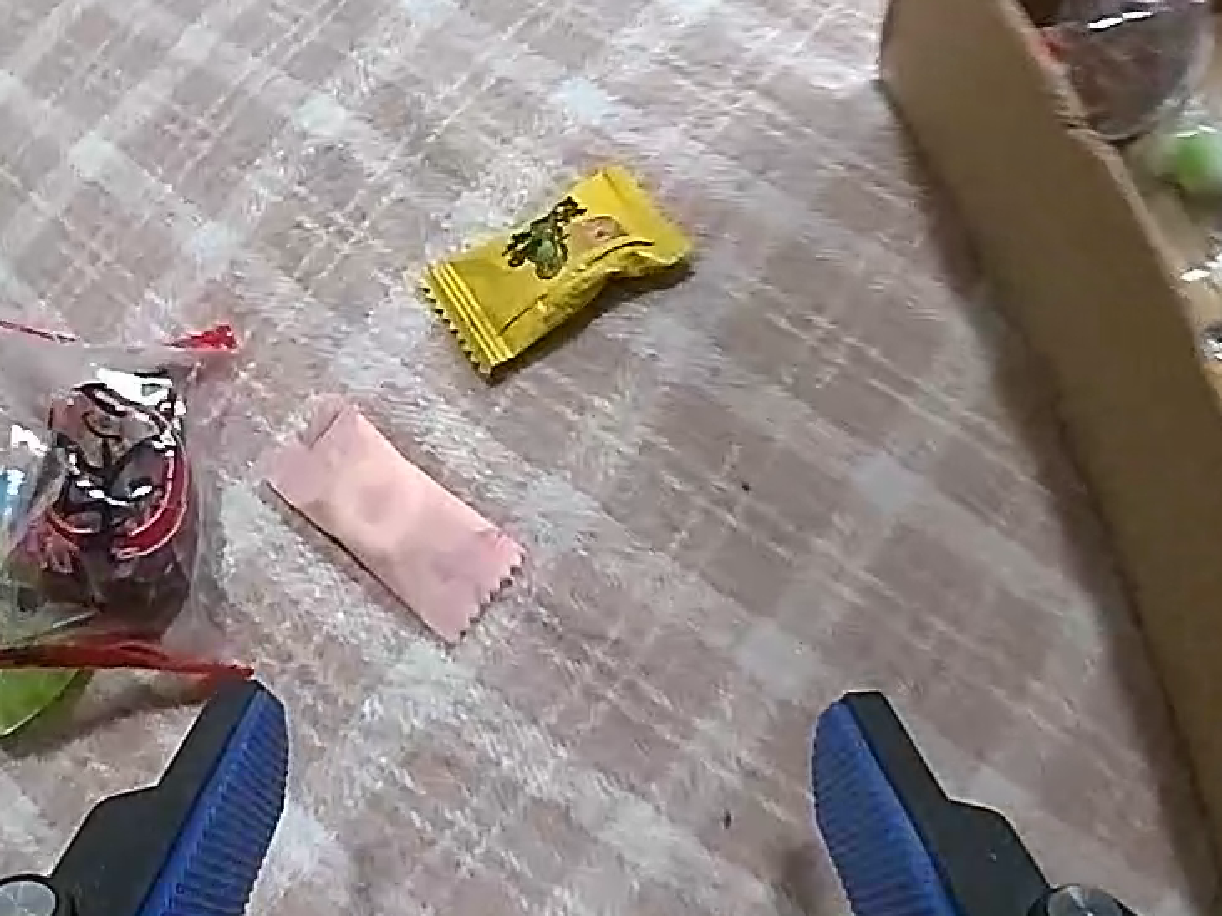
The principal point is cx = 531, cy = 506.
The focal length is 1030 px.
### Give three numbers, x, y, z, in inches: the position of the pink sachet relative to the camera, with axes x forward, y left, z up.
(7.6, 1.4, -0.2)

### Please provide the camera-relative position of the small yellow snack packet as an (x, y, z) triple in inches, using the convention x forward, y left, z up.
(7.8, 0.3, 1.1)

